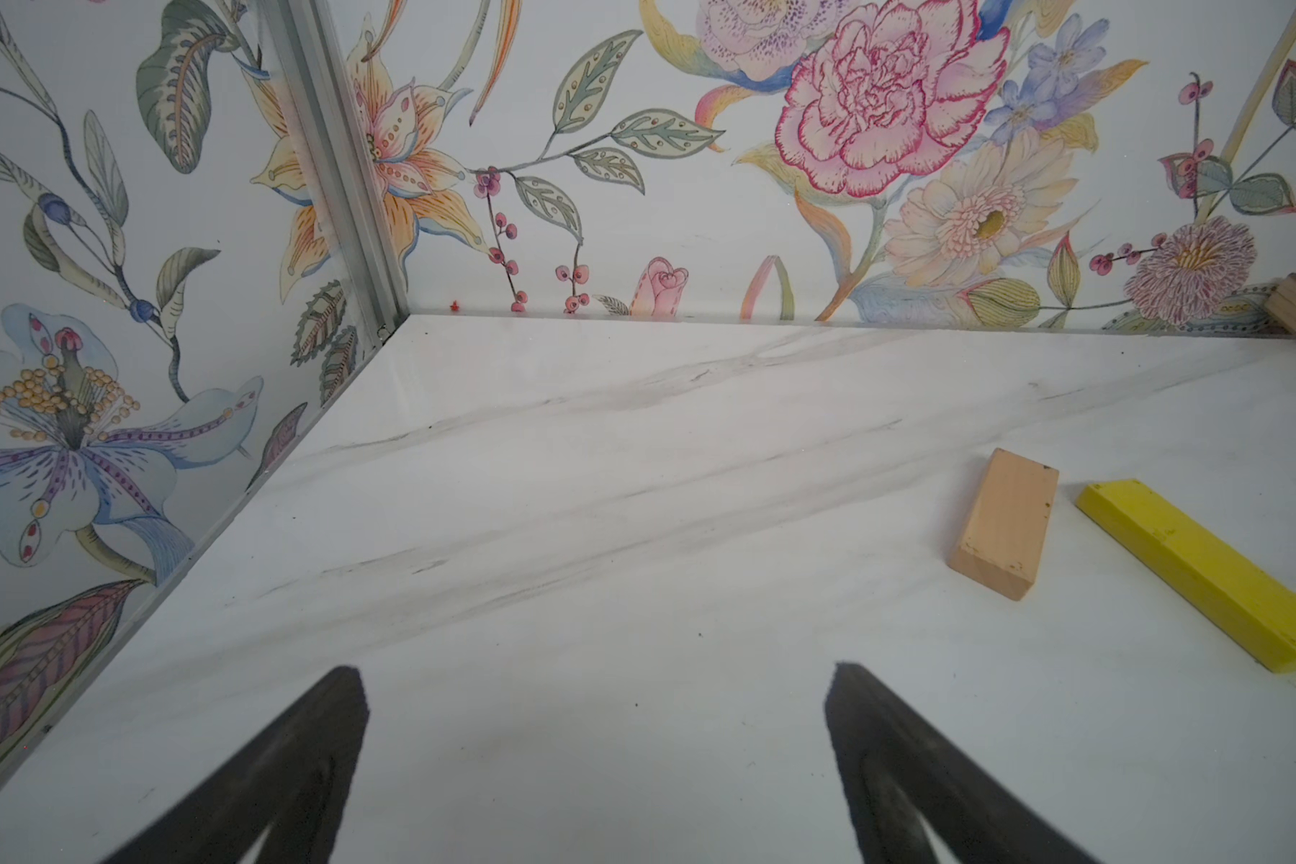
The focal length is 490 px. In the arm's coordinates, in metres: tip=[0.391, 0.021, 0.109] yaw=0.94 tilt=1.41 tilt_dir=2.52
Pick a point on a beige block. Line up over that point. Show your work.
Beige block: pixel (1007, 525)
Going straight down, the gripper lands at: (608, 862)
Gap right in the picture ≈ 0.194 m
Gap up in the picture ≈ 0.114 m
Picture right, in the arm's axes = (cos(yaw), sin(yaw)) = (cos(0.94), sin(0.94)) = (0.590, 0.808)
Picture up, in the arm's axes = (-sin(yaw), cos(yaw)) = (-0.808, 0.590)
Move = gap right × picture right + gap up × picture up = 0.194 × (0.590, 0.808) + 0.114 × (-0.808, 0.590) = (0.022, 0.224) m
Target = tip + move = (0.391, 0.021) + (0.022, 0.224) = (0.413, 0.245) m
Distance to move = √(0.022² + 0.224²) = 0.225 m
Lined up before moving (within 0.02 m)? 0.225 ≥ 0.02, so no
